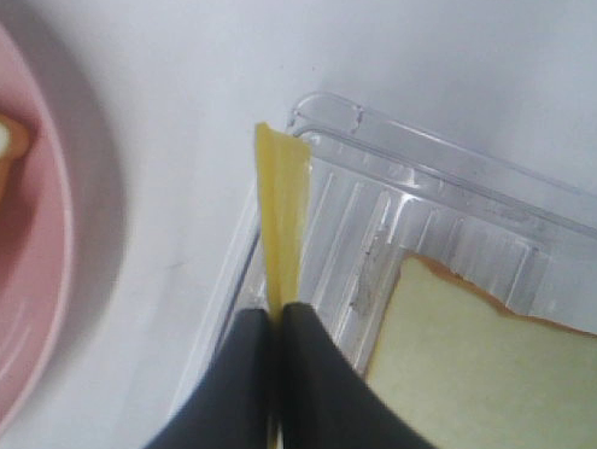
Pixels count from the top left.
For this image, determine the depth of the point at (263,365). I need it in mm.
Roughly 94 mm from the viewpoint.
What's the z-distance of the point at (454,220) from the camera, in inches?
Its depth is about 9.8 in.
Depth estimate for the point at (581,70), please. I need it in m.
It's about 0.250 m away.
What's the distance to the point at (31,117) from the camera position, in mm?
203 mm or so.
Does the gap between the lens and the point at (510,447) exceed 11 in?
Nope
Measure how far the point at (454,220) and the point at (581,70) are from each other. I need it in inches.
Close to 3.1 in.
